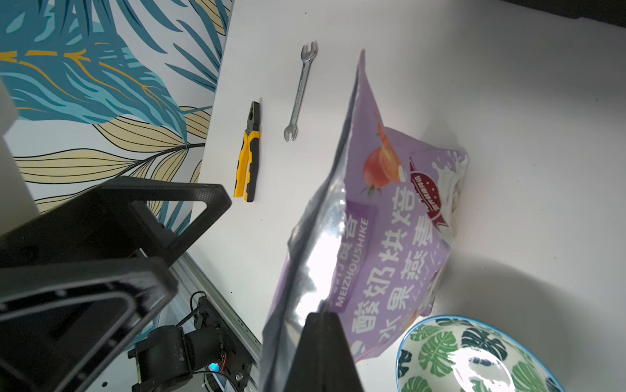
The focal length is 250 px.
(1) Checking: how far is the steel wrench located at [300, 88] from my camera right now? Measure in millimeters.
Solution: The camera is 400mm from the steel wrench located at [300, 88].
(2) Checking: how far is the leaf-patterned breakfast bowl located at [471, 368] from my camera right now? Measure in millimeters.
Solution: The camera is 243mm from the leaf-patterned breakfast bowl located at [471, 368].
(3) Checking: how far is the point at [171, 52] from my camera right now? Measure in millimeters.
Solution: The camera is 570mm from the point at [171, 52].
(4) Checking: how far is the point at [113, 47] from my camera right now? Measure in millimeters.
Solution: The camera is 500mm from the point at [113, 47].
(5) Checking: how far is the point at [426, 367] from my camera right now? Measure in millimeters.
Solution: The camera is 254mm from the point at [426, 367].
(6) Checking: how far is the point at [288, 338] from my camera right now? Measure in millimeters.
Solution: The camera is 103mm from the point at [288, 338].
